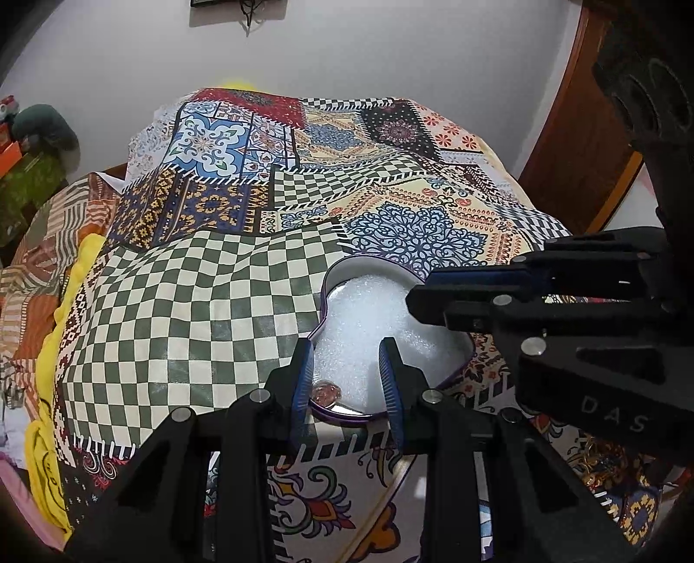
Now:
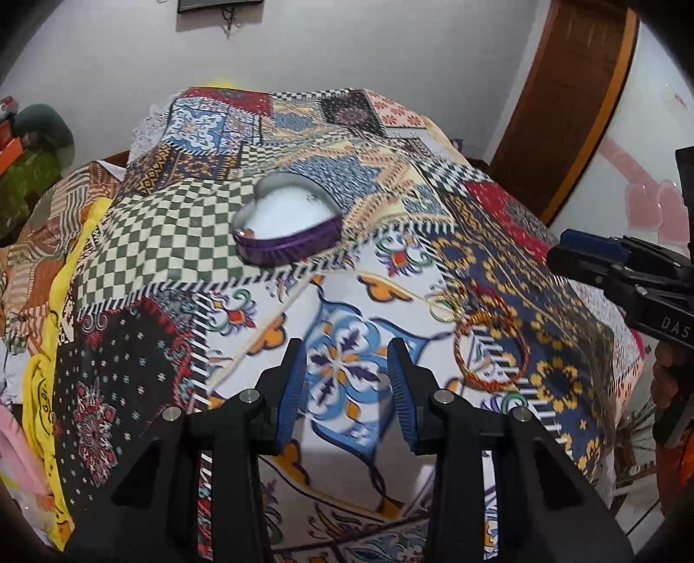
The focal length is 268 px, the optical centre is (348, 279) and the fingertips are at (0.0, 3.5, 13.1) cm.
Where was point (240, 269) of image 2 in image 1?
[312, 427]
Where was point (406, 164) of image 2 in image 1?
[514, 232]
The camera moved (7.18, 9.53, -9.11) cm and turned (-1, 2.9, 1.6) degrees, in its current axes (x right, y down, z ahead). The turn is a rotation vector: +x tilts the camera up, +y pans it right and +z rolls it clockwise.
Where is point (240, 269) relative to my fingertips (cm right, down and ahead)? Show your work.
In image 1: (312, 427)
Lens distortion: too large to triangulate
Depth ≈ 23.0 cm
Right of the camera ≈ -9.9 cm
Down from the camera ≈ -0.9 cm
From the fingertips = (right, down, depth) − fingertips = (-9.9, -0.9, 23.0) − (0.0, 3.5, 13.1) = (-9.9, -4.4, 9.9) cm
Would the fingertips close on that exact spot? no
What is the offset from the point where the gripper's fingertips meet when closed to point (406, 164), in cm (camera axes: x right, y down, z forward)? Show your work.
In image 1: (514, 232)
Lens distortion: too large to triangulate
Depth ≈ 31.5 cm
Right of the camera ≈ 7.5 cm
Down from the camera ≈ -14.8 cm
From the fingertips = (right, down, depth) − fingertips = (7.5, -14.8, 31.5) − (0.0, 3.5, 13.1) = (7.5, -18.3, 18.4) cm
Would the fingertips close on that exact spot? no
